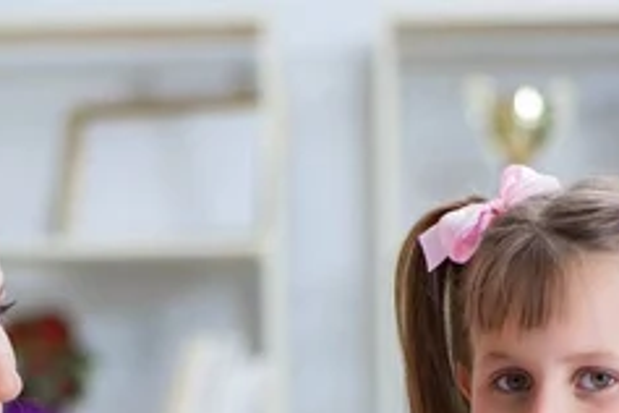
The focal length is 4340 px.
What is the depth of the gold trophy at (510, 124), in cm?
664.8
